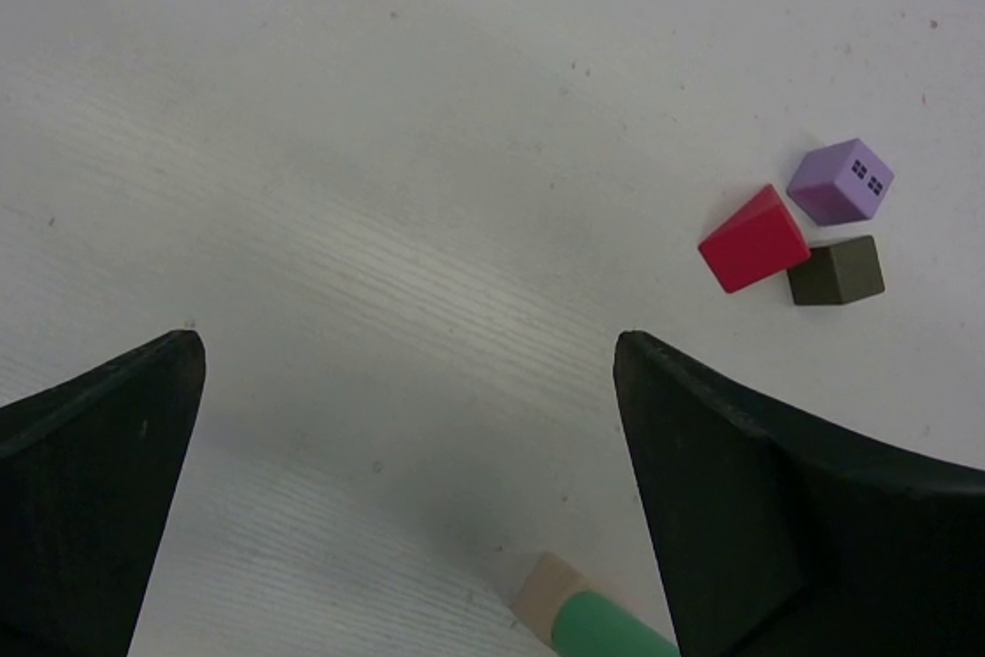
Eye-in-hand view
* **jaw tips to the purple cube at x=840, y=183 forward along the gripper's pointing direction:** 162 millimetres.
* **end effector lateral offset to the purple cube at x=840, y=183:** Right 200 millimetres.
* **the red block approach depth from the fingertips:** 139 millimetres.
* **forward fingertip travel left to the dark olive cube at x=840, y=274:** 128 millimetres.
* **lateral correction for the dark olive cube at x=840, y=274:** Right 198 millimetres.
